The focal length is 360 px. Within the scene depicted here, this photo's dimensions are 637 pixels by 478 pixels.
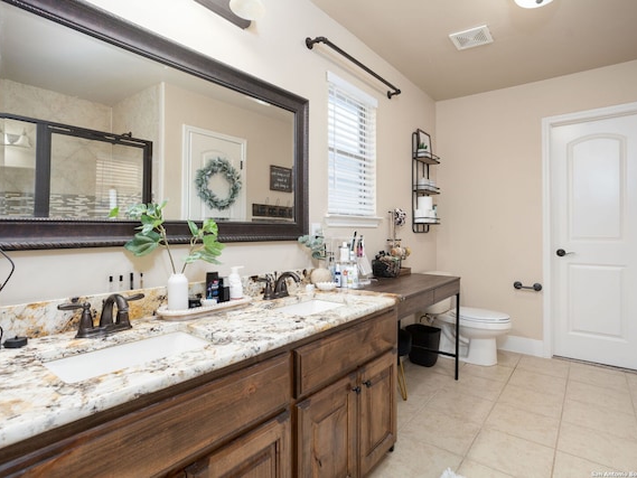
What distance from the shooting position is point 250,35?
184 cm

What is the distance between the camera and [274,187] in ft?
6.47

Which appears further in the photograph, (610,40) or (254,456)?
(610,40)

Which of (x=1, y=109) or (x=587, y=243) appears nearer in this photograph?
(x=1, y=109)

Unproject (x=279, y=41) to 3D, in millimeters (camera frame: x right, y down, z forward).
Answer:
(-215, -1090, 1998)

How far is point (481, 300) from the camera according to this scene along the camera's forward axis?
11.8 feet

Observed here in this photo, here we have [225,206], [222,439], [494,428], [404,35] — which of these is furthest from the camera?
[404,35]

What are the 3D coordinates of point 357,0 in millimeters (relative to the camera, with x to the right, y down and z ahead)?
(240, -1446, 2175)

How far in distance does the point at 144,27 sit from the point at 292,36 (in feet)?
3.00

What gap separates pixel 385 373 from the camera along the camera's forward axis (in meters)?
1.72

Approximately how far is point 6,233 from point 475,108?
150 inches

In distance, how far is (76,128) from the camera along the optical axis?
4.11 ft

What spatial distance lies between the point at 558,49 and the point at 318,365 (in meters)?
2.99

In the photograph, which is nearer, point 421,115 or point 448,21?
point 448,21

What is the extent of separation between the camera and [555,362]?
3.14 metres

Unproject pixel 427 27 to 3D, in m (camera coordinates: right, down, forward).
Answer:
(0.75, -1.45, 2.44)

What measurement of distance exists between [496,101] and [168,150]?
10.7 feet

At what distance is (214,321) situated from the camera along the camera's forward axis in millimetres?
1337

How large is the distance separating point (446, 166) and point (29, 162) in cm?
354

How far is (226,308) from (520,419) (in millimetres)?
1962

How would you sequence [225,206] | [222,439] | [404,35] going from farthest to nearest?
1. [404,35]
2. [225,206]
3. [222,439]

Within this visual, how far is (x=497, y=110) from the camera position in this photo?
3.50 meters

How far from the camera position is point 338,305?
5.79 feet
